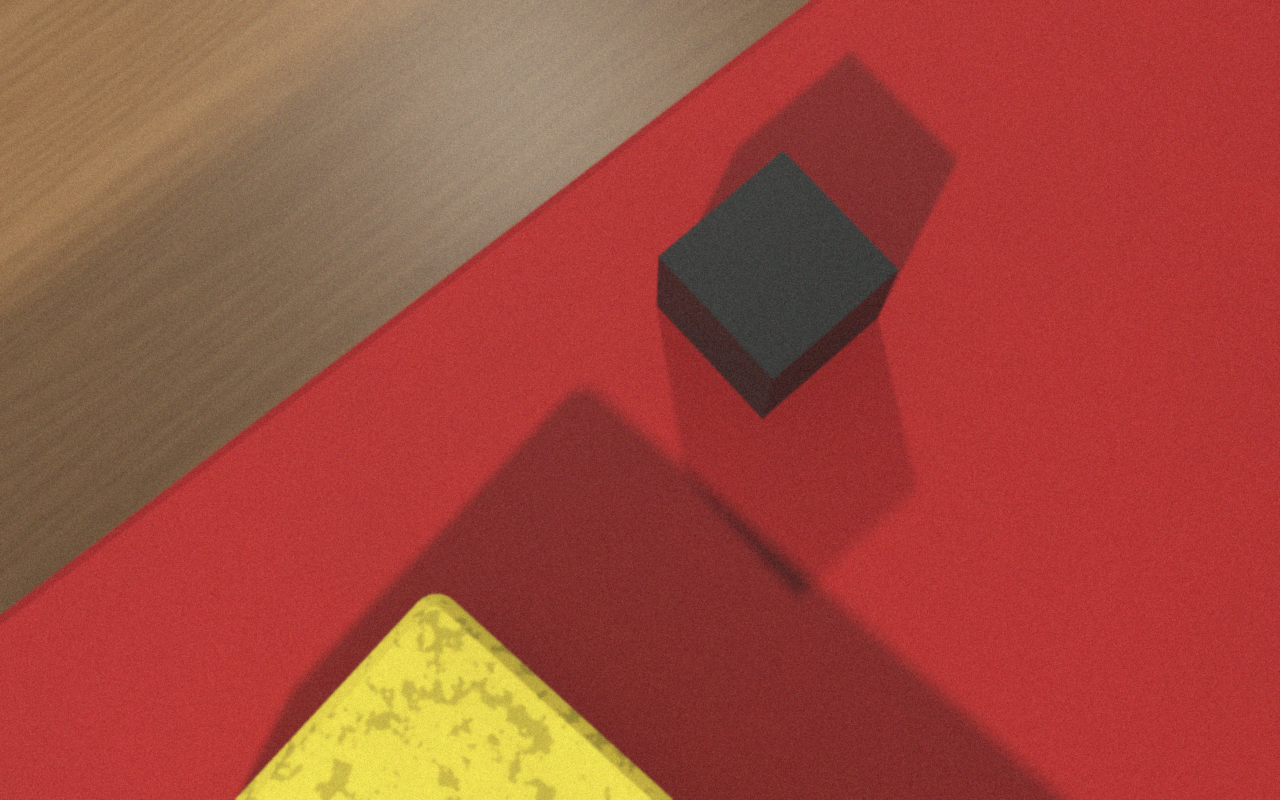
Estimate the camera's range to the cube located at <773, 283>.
Roughly 291 mm from the viewpoint.

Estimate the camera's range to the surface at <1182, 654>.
Roughly 303 mm from the viewpoint.

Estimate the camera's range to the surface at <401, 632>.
Roughly 265 mm from the viewpoint.

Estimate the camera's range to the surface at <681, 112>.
Roughly 325 mm from the viewpoint.

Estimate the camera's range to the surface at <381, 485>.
Roughly 310 mm from the viewpoint.

